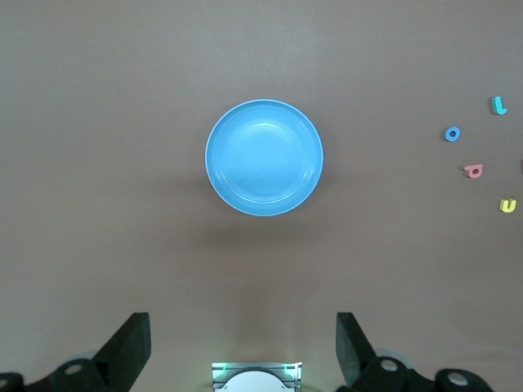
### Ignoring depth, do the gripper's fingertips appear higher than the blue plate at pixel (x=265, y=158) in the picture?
no

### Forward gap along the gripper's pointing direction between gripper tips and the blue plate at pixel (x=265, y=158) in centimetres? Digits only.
39.2

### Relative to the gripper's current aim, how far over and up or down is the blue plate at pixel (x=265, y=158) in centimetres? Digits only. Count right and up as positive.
(1.2, 10.0)

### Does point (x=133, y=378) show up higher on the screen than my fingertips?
no

